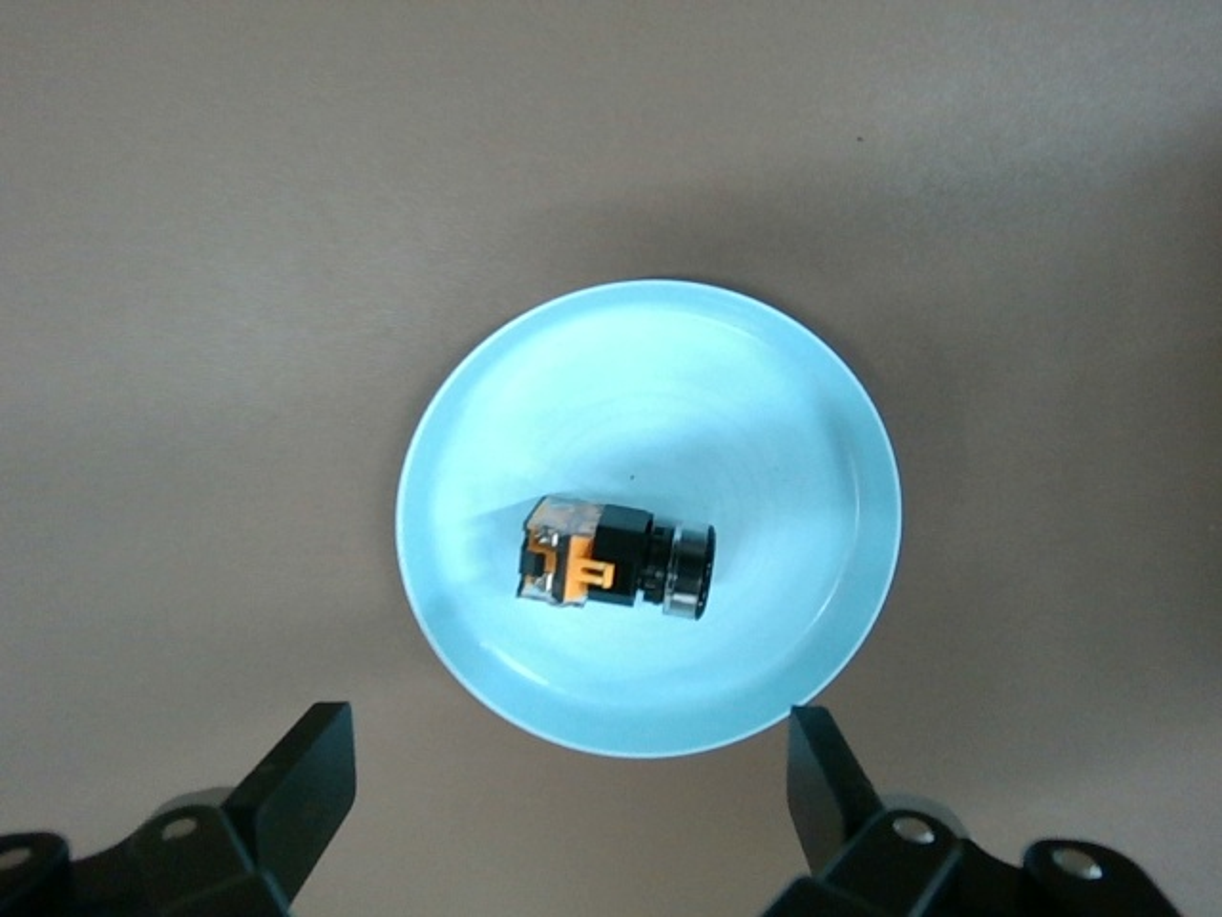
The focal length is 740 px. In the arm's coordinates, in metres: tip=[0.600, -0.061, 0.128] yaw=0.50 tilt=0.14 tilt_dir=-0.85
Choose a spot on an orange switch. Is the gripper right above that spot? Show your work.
Orange switch: at (617, 564)
Spot straight below the gripper: (578, 588)
Gap right in the picture ≈ 0.014 m
Gap up in the picture ≈ 0.008 m
Picture right, in the arm's axes = (cos(yaw), sin(yaw)) = (cos(0.50), sin(0.50)) = (0.878, 0.479)
Picture up, in the arm's axes = (-sin(yaw), cos(yaw)) = (-0.479, 0.878)
Move = gap right × picture right + gap up × picture up = 0.014 × (0.878, 0.479) + 0.008 × (-0.479, 0.878) = (0.008, 0.014) m
New position = tip + move = (0.600, -0.061) + (0.008, 0.014) = (0.608, -0.047) m
Length of the move = √(0.008² + 0.014²) = 0.016 m
Lined up (within 0.02 m)? 0.016 < 0.02, so yes
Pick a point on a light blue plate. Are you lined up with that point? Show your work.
Light blue plate: at (764, 421)
Spot straight below the gripper: (578, 588)
Gap right in the picture ≈ 0.070 m
Gap up in the picture ≈ 0.051 m
Picture right, in the arm's axes = (cos(yaw), sin(yaw)) = (cos(0.50), sin(0.50)) = (0.878, 0.479)
Picture up, in the arm's axes = (-sin(yaw), cos(yaw)) = (-0.479, 0.878)
Move = gap right × picture right + gap up × picture up = 0.070 × (0.878, 0.479) + 0.051 × (-0.479, 0.878) = (0.037, 0.078) m
New position = tip + move = (0.600, -0.061) + (0.037, 0.078) = (0.637, 0.017) m
Length of the move = √(0.037² + 0.078²) = 0.086 m
Lined up (within 0.02 m)? 0.086 ≥ 0.02, so no
